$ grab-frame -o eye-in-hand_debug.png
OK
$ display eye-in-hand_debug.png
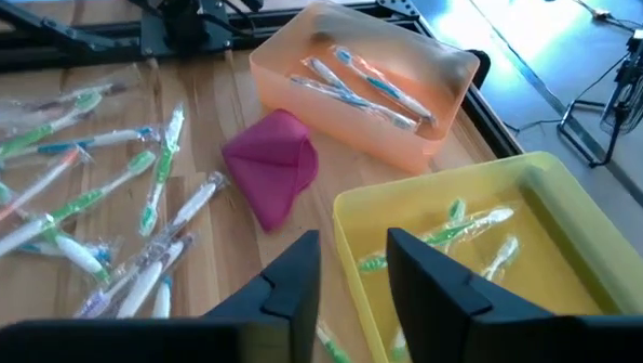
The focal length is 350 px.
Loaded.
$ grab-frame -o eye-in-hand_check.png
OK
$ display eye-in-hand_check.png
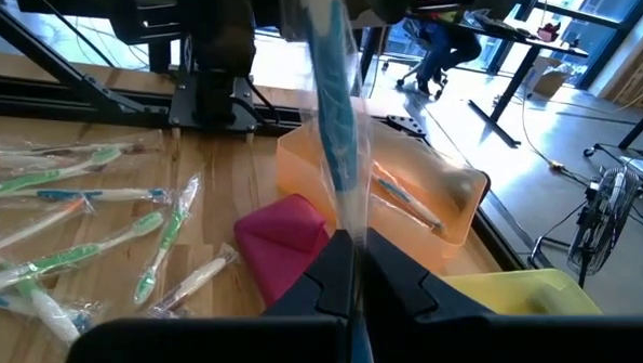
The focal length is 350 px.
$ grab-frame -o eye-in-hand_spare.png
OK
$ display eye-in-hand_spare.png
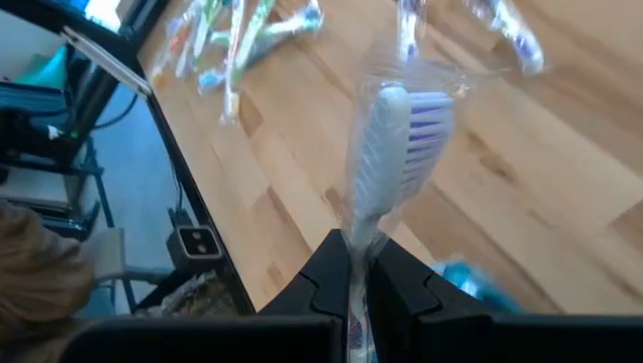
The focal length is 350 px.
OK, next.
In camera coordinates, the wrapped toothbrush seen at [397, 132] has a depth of 3 inches.
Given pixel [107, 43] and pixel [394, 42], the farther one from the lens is pixel [107, 43].
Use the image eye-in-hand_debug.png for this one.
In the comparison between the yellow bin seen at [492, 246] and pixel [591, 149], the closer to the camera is the yellow bin seen at [492, 246].
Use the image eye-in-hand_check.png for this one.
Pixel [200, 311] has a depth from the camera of 13 inches.
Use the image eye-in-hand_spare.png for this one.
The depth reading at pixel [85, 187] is 108 inches.
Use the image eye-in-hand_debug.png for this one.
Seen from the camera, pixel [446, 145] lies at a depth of 18 inches.
